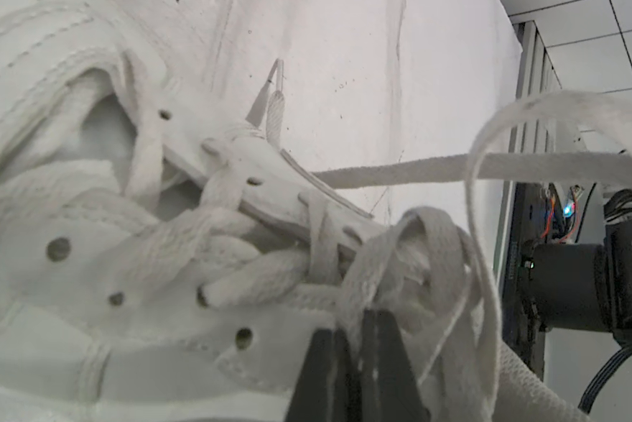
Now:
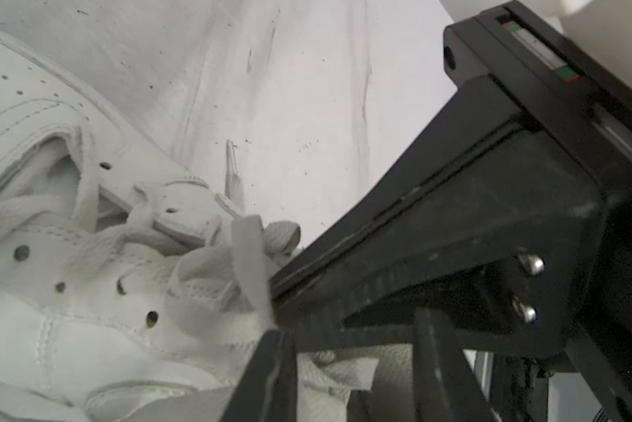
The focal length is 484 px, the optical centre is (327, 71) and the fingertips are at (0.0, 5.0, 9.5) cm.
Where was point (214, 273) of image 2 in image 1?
[327, 276]
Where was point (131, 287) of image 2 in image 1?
[219, 297]
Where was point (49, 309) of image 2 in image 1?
[100, 329]
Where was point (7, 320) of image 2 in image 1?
[33, 343]
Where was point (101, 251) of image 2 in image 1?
[182, 248]
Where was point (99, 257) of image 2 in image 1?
[179, 257]
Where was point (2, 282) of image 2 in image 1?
[27, 292]
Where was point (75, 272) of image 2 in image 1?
[143, 278]
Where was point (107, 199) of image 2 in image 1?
[172, 164]
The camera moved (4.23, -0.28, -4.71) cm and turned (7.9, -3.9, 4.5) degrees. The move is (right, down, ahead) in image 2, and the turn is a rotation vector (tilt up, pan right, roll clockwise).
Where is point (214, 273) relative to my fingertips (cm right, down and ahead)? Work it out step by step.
Same point in image 1: (327, 276)
Lens distortion: small
Without the rotation = (327, 276) rotated by (-7.9, 3.9, -4.5) degrees = (381, 359)
Parallax in x = 381 - 214 = 167 px
Pixels from centre = 381 - 327 = 54 px
Depth = (focal length · move right - pixels from centre · move ahead) / parallax = (484 · 4.23 - 54 · (-4.71)) / 167 = (2047.32 - (-254.34)) / 167 = 2301.66 / 167 = 13.8 cm
Right of the camera ≈ -3.2 cm
Down from the camera ≈ 5.4 cm
Offset = (right, down, depth) - fingertips = (-3.2, 5.4, 13.8) - (0.0, 5.0, 9.5) = (-3.2, 0.4, 4.3) cm
Would closing now pinch that exact spot? no
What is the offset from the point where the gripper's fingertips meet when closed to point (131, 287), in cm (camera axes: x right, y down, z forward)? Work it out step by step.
Same point in image 1: (219, 297)
Lens distortion: small
Without the rotation = (219, 297) rotated by (-7.9, 3.9, -4.5) degrees = (268, 388)
Parallax in x = 268 - 131 = 137 px
Pixels from centre = 268 - 327 = -59 px
Depth = (focal length · move right - pixels from centre · move ahead) / parallax = (484 · 4.23 - (-59) · (-4.71)) / 137 = (2047.32 - 277.89) / 137 = 1769.43 / 137 = 12.9 cm
Right of the camera ≈ -5.2 cm
Down from the camera ≈ 5.4 cm
Offset = (right, down, depth) - fingertips = (-5.2, 5.4, 12.9) - (0.0, 5.0, 9.5) = (-5.2, 0.4, 3.4) cm
Would closing now pinch that exact spot? no
